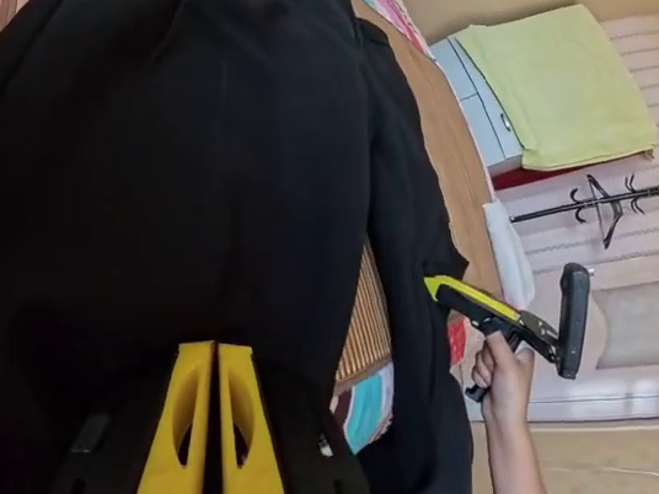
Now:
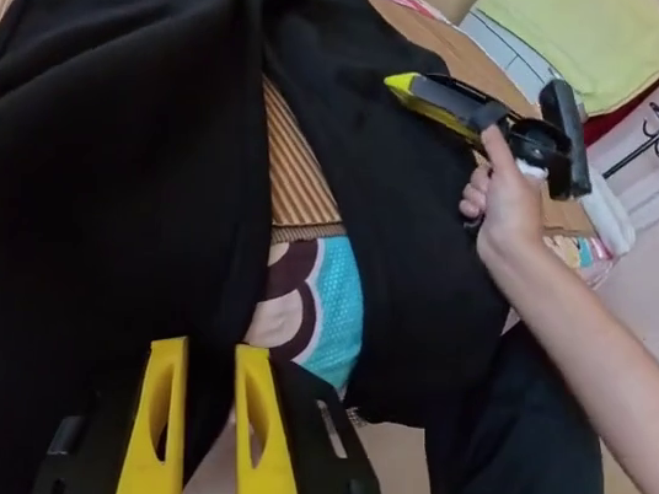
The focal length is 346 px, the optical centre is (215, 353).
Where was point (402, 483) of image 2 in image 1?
hidden
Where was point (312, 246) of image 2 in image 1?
[347, 401]
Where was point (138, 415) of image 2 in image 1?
moved
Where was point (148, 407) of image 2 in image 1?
moved
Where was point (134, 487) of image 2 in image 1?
moved
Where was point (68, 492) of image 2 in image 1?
on the gripper
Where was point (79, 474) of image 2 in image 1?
on the gripper
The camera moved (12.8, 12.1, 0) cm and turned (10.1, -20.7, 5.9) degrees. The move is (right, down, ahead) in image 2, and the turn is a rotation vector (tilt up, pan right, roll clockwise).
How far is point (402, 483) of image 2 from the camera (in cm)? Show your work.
In image 1: hidden, so can't triangulate
Estimated depth ≈ 90.7 cm
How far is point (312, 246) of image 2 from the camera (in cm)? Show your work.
In image 1: (347, 401)
Lens distortion: small
With the camera's turn undone = (347, 401) rotated by (-10.1, 20.7, -5.9) degrees = (543, 461)
Shift in x = 543 - 312 = 231 px
Pixels from centre = 543 - 215 = 328 px
Depth = (focal length · move right - pixels from centre · move ahead) / shift = (346 · 12.8 - 328 · 0) / 231 = (4428.8 - 0) / 231 = 4428.8 / 231 = 19.2 cm
